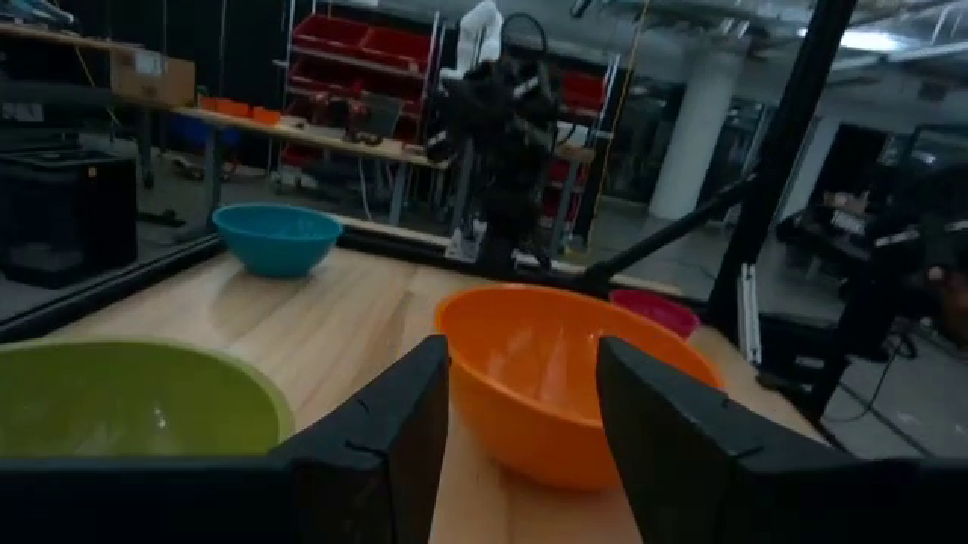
- How far away along the pointing direction is the orange bowl located at (x=560, y=363) from the gripper fingertips, in inches? Just the number.
= 11.9
- Lateral offset direction of the orange bowl located at (x=560, y=363) relative to the TCP: left or right?
= right
